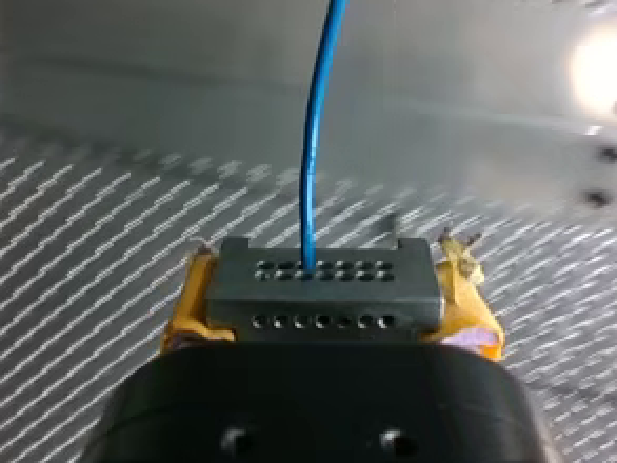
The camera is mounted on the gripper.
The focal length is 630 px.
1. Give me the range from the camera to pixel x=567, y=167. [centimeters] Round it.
Estimated at 41 cm.
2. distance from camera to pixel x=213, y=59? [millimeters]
About 402 mm.
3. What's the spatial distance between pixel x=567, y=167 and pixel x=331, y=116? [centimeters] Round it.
~16 cm
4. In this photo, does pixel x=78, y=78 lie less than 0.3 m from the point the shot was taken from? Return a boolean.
false
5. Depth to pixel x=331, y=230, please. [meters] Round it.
0.44 m, roughly.
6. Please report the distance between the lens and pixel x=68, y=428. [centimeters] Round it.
Its depth is about 50 cm.
